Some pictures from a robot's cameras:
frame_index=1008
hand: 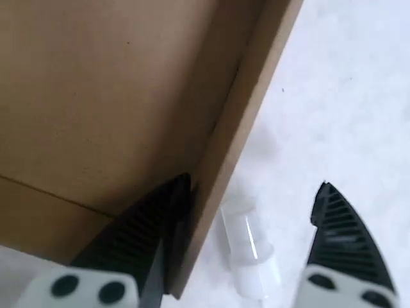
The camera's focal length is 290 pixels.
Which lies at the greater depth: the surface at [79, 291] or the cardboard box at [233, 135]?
The cardboard box at [233, 135].
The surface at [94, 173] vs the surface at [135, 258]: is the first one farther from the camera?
Yes.
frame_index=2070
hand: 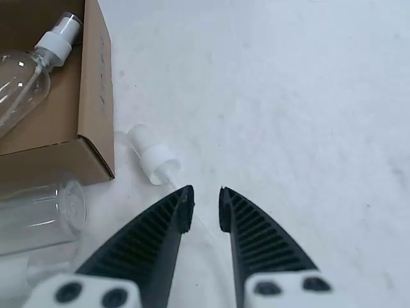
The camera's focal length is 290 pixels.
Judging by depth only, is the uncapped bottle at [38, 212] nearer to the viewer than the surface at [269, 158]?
Yes.
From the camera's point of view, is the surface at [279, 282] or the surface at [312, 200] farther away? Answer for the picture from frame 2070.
The surface at [312, 200].
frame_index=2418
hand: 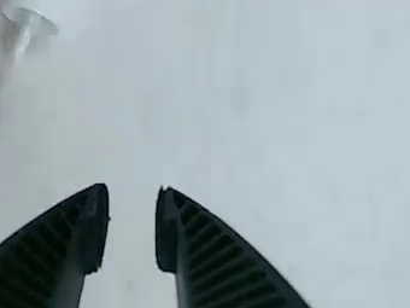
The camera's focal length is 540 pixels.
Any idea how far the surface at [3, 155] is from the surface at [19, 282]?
13.2 centimetres.
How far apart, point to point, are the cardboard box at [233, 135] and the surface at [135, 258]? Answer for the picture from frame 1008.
4.8 centimetres.
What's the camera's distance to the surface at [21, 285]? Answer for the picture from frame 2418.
9.8 centimetres.
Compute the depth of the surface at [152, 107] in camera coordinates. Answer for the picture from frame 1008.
14.3 centimetres.
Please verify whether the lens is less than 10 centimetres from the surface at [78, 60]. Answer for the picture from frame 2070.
No.
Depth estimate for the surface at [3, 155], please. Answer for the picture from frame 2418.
21.9 centimetres.
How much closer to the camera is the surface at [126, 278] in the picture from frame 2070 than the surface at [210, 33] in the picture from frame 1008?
6.3 centimetres.
